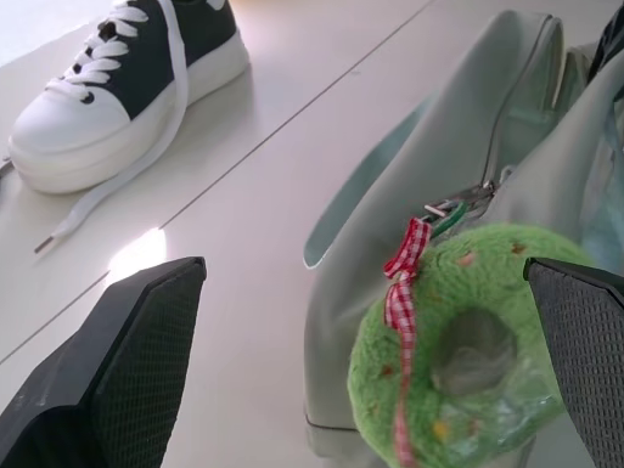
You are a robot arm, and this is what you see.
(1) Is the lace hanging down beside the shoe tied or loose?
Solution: Loose
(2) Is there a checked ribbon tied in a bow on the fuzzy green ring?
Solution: Yes, there is
(3) What's the camera's distance to the spot at x=128, y=322 in mm?
Solution: 69 millimeters
(4) Distance of the green plush keychain at x=487, y=265 from camera < 70 millimeters?
Solution: no
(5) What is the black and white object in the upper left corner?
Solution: A sneaker
(6) Estimate how far from the lens the spot at x=38, y=229 is. I need it in mm.
Solution: 372 millimeters
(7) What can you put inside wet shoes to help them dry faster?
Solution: Crumpled newspaper
